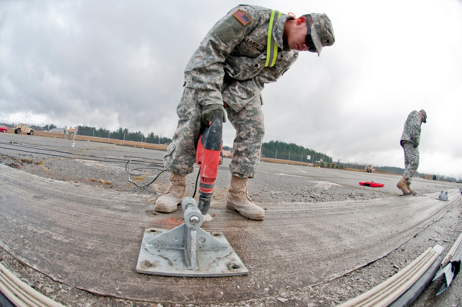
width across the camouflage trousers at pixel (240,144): 1.7 ft
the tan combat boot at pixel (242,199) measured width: 0.4 ft
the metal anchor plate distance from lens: 3.2 ft
